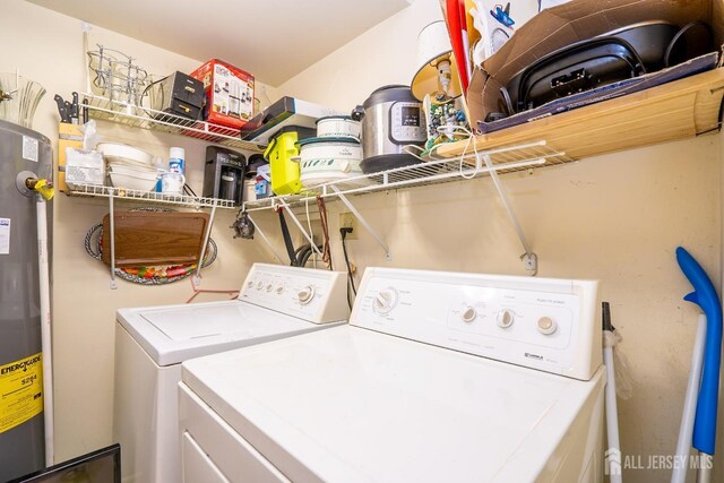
(1) Which is the far one, the green plastic container or the washer lid at [205, 328]?
Solution: The green plastic container
(2) Is the instant pot at [390, 128] at a shallower depth than the wooden tray? True or false?
Solution: True
(3) Which has the larger distance to the camera, pixel [673, 336] or the red and white box at [226, 93]?
Solution: The red and white box at [226, 93]
(4) Depth reading at the shelf support rod at [513, 217]? A rough figure will do.
Solution: Around 1.1 m
(5) please estimate depth for pixel [163, 48]
A rough figure will do.
Solution: Around 1.8 m
(6) Which is nearest the camera out of pixel [626, 63] and pixel [347, 230]?
Solution: Pixel [626, 63]
(7) How far would I have to move to get from the instant pot at [390, 128] to the red and white box at [226, 93] in a straight line? A rough figure will do.
Solution: Around 0.9 m
